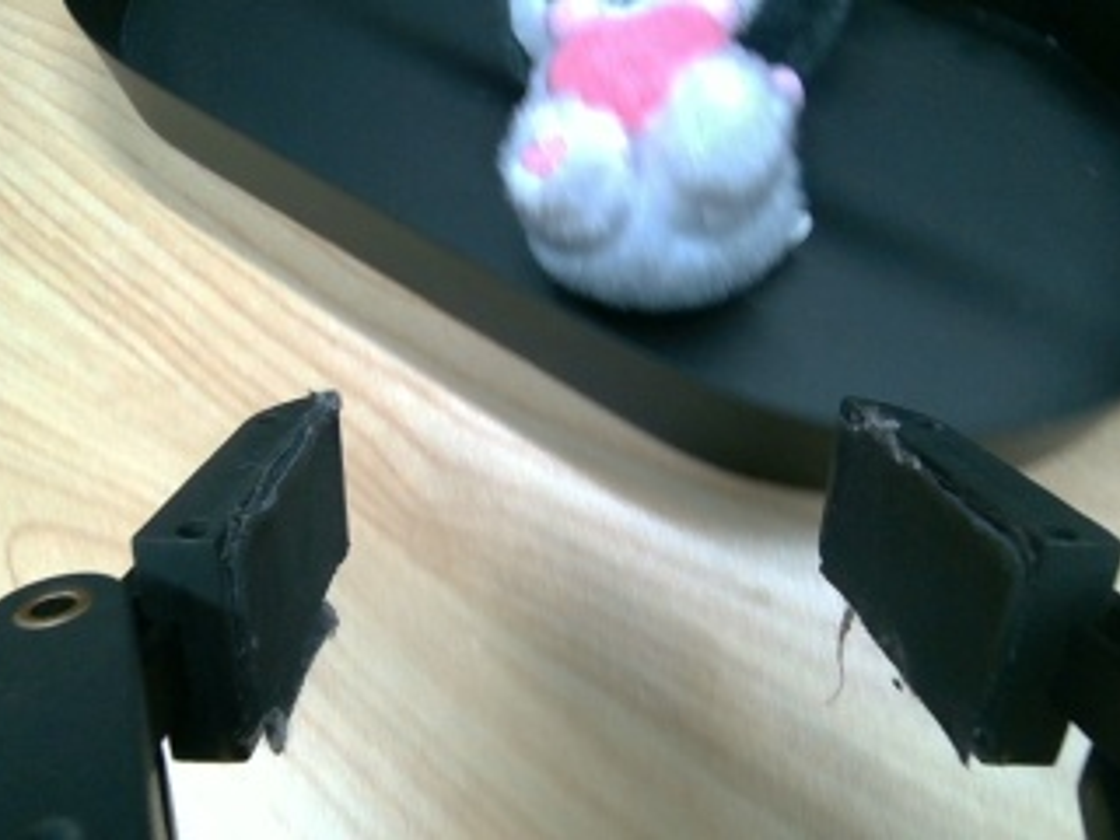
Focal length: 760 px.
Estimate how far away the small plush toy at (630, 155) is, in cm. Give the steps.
Physical span ~ 4.9 cm
Opposite edges: (502, 155), (792, 155)
Span in the image = 792 - 502 = 290 px
Depth = focal length * physical span / span in the image = 760 * 4.9 / 290 = 12.8 cm
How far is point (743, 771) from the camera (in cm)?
12.7
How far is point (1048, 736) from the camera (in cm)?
7.0
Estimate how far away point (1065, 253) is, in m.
0.164
